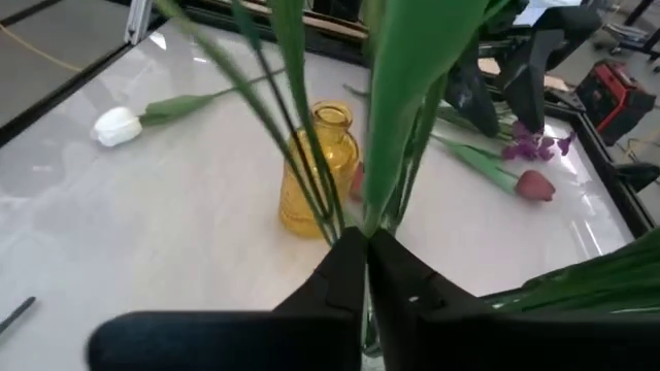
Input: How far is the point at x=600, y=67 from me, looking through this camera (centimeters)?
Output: 237.1 cm.
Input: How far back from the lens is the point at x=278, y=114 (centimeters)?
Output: I'd estimate 44.3 cm.
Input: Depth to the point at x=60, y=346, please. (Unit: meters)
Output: 0.228 m.
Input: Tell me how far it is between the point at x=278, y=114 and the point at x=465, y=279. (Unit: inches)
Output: It's about 11.8 in.
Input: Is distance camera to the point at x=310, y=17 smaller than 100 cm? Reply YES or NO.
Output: YES
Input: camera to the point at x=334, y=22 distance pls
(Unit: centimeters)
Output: I'd estimate 62.1 cm.
